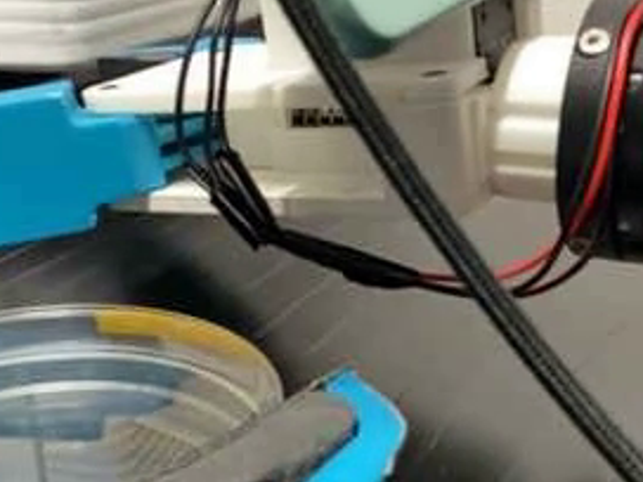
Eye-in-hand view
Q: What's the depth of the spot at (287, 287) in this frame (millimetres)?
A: Roughly 295 millimetres from the viewpoint.
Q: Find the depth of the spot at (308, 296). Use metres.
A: 0.289 metres, roughly.
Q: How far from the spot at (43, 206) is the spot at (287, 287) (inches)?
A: 3.2 inches
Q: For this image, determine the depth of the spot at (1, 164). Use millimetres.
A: Close to 233 millimetres.
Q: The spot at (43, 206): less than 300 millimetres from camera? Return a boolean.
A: True
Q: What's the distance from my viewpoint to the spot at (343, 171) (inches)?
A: Around 8.9 inches.
